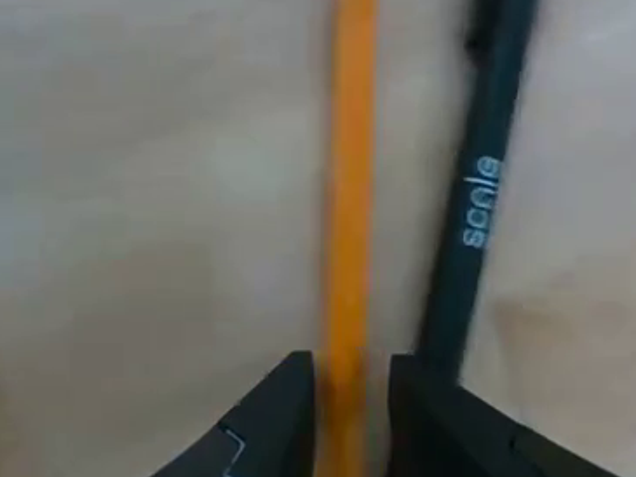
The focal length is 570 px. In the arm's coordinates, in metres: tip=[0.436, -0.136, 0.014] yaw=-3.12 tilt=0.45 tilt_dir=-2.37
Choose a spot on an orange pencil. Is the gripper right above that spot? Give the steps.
Orange pencil: at (347, 187)
Spot straight below the gripper: (352, 377)
Offset right in the picture ~ -0.001 m
Offset up in the picture ~ 0.036 m
Picture right, in the arm's axes = (cos(yaw), sin(yaw)) = (cos(-3.12), sin(-3.12)) = (-1.000, -0.022)
Picture up, in the arm's axes = (-sin(yaw), cos(yaw)) = (0.022, -1.000)
Move = offset right * picture right + offset up * picture up = -0.001 * (-1.000, -0.022) + 0.036 * (0.022, -1.000) = (0.002, -0.036) m
New position = tip + move = (0.436, -0.136) + (0.002, -0.036) = (0.438, -0.172) m
Length of the move = sqrt(0.002**2 + (-0.036)**2) = 0.036 m
Lined up (within 0.02 m)? 0.036 >= 0.02, so no
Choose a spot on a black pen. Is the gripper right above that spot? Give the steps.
Black pen: at (480, 187)
Spot straight below the gripper: (352, 377)
Offset right in the picture ~ 0.025 m
Offset up in the picture ~ 0.036 m
Picture right, in the arm's axes = (cos(yaw), sin(yaw)) = (cos(-3.12), sin(-3.12)) = (-1.000, -0.022)
Picture up, in the arm's axes = (-sin(yaw), cos(yaw)) = (0.022, -1.000)
Move = offset right * picture right + offset up * picture up = 0.025 * (-1.000, -0.022) + 0.036 * (0.022, -1.000) = (-0.024, -0.037) m
New position = tip + move = (0.436, -0.136) + (-0.024, -0.037) = (0.412, -0.173) m
Length of the move = sqrt((-0.024)**2 + (-0.037)**2) = 0.044 m
Lined up (within 0.02 m)? 0.044 >= 0.02, so no
